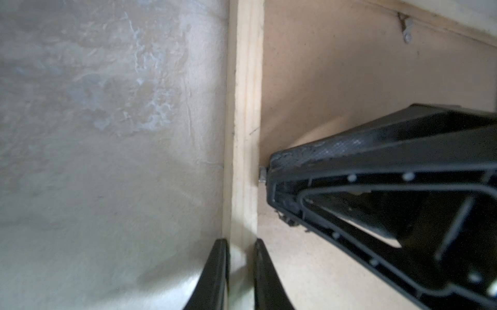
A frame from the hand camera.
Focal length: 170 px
How far forward until the jaws are level with the plain brown backing board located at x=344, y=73?
Answer: The plain brown backing board: 2.4 in.
Would the jaws have to travel up or down in the wrist-cam image to be aimed directly at the plain brown backing board?
Answer: Go up to aim at the plain brown backing board.
Which way to the plain brown backing board from the tool tip, left or right?
Answer: Pretty sure it's right.
